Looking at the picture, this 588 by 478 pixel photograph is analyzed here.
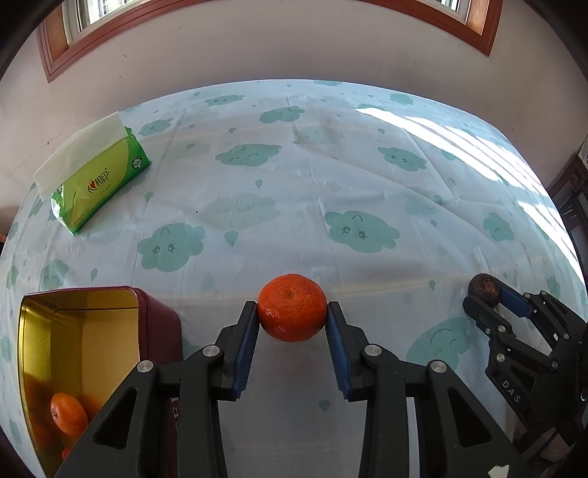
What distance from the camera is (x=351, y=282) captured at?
16.3 centimetres

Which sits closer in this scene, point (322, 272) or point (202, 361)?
point (202, 361)

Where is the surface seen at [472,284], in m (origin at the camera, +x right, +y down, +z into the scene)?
(0.157, 0.030, 0.151)

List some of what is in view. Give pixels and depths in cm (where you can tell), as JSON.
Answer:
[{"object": "tangerine", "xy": [292, 312], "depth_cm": 10.5}, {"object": "desk", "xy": [331, 176], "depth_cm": 21.5}, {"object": "tin", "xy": [79, 353]}]

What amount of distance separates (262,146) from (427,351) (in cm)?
25.8

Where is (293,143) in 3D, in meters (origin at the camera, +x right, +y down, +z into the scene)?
(0.002, -0.121, 0.240)

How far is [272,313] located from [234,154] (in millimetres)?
191

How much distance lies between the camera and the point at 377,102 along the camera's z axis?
1.061 feet

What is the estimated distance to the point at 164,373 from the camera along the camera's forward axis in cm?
6.5

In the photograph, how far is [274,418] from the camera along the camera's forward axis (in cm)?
11.6

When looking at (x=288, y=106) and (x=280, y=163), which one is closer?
(x=280, y=163)

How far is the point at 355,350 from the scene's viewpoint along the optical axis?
76 mm

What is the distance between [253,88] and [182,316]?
38.6cm

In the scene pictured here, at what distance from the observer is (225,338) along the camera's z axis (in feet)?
0.277

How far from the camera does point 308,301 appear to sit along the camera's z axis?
0.355ft

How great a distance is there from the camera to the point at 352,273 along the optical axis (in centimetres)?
16.7

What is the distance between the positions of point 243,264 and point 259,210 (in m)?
0.052

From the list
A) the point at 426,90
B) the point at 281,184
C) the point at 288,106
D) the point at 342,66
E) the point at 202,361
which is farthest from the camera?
the point at 426,90
